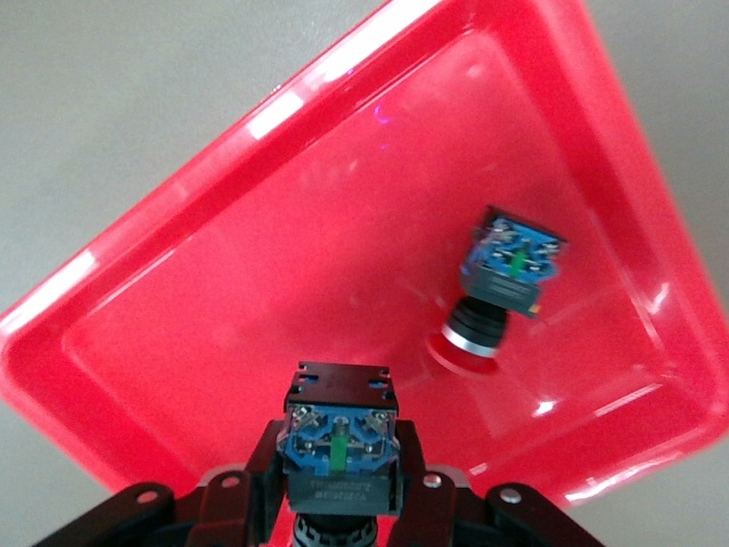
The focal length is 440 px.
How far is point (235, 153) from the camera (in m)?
0.190
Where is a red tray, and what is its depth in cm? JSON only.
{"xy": [286, 262], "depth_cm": 23.1}
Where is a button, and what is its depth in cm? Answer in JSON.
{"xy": [341, 440], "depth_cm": 12.8}
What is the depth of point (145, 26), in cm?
19.6
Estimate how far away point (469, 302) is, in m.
0.207
